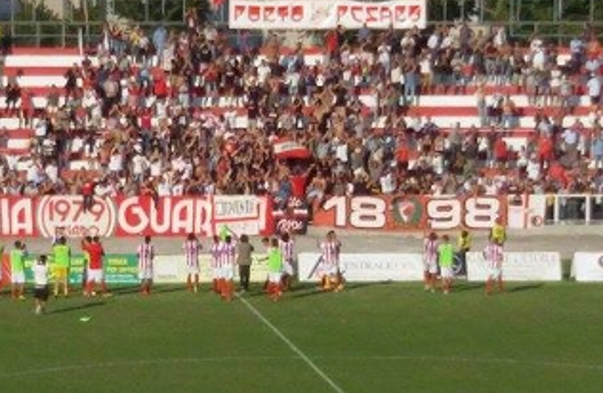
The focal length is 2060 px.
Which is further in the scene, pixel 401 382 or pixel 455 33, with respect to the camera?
pixel 455 33

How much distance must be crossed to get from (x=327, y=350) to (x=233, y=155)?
24270 millimetres

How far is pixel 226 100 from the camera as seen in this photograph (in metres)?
71.2

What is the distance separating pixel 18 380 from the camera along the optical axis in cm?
3899

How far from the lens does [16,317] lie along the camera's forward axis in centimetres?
4844

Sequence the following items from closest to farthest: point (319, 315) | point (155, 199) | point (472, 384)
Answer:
1. point (472, 384)
2. point (319, 315)
3. point (155, 199)

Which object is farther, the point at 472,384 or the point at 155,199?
the point at 155,199

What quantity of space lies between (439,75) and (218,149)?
31.9 ft

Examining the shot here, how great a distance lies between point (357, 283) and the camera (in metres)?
55.4

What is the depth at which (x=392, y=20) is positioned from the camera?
74.9m

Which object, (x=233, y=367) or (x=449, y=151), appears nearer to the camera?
(x=233, y=367)

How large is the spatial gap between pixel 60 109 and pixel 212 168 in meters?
6.17

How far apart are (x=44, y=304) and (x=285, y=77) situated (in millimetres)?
23755

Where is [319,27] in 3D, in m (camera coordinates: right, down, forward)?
(0.66, -6.15, 75.11)

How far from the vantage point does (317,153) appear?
68.2 meters

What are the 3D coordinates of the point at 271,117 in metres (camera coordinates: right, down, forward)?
(-1.01, -2.69, 70.16)

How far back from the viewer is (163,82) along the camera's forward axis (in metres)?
71.2

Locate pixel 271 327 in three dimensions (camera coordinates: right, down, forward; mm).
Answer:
(-672, 2968, 46916)

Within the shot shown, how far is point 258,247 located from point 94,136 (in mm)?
11589

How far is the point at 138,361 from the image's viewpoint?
4162 centimetres

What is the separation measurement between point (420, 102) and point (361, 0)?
201 inches

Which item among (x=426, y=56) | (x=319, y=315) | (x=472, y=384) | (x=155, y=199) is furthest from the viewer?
(x=426, y=56)

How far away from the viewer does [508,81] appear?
7316cm
